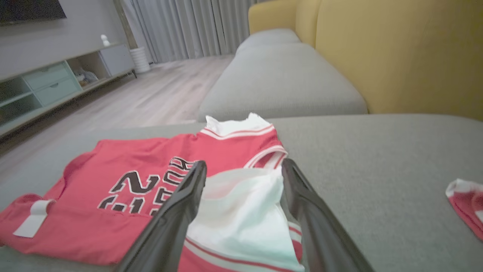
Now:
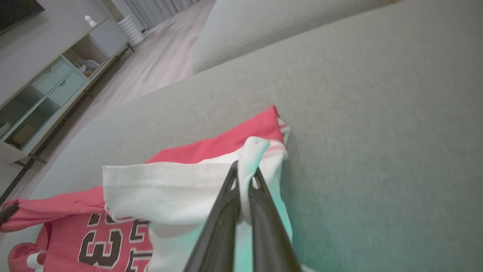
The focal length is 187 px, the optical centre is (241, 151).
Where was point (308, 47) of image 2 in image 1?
[305, 132]
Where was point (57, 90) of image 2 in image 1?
[46, 90]
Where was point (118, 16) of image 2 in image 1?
[132, 45]
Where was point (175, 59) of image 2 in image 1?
[175, 96]
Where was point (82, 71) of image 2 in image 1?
[78, 79]
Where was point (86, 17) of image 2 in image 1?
[102, 36]
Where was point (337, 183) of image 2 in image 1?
hidden
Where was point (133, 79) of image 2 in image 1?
[128, 102]
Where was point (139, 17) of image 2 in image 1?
[151, 51]
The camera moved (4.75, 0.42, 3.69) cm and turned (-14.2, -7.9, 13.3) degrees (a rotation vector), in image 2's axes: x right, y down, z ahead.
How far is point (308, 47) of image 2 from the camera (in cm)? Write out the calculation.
In image 1: (305, 132)
Lens distortion: small
Corrected for the turn = (305, 132) rotated by (14.2, 7.9, -13.3) degrees = (328, 61)
Disparity in x = 328 − 308 = 20 px
Pixels from centre = 328 − 241 = 87 px
Depth = (focal length × move right − pixels from centre × move ahead) / disparity = (187 × 4.75 − 87 × 3.69) / 20 = (888.25 − 321.03) / 20 = 567.22 / 20 = 28.4 cm
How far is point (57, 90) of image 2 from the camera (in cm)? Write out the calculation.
In image 1: (46, 90)
Lens distortion: too large to triangulate
Estimated depth ≈ 169.3 cm
